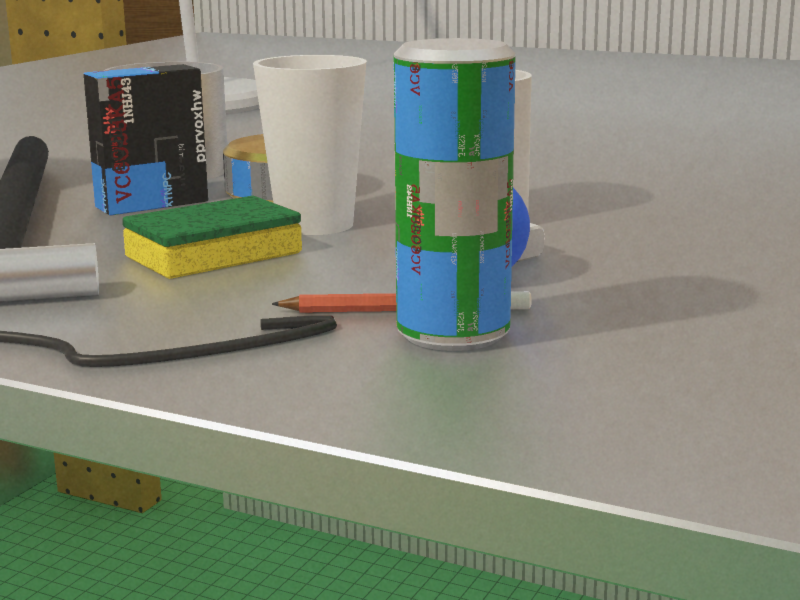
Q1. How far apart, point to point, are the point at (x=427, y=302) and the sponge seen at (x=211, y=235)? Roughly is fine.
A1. 172 mm

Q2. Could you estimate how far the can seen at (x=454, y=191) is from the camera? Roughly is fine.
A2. 532 mm

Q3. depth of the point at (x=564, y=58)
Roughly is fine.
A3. 1530 mm

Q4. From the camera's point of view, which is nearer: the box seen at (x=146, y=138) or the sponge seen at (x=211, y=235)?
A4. The sponge

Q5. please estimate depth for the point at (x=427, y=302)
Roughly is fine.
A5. 551 mm

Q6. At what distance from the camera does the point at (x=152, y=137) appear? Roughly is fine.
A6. 801 mm

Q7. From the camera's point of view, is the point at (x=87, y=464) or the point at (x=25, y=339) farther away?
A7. The point at (x=87, y=464)

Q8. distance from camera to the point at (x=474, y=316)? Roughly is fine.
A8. 551 mm

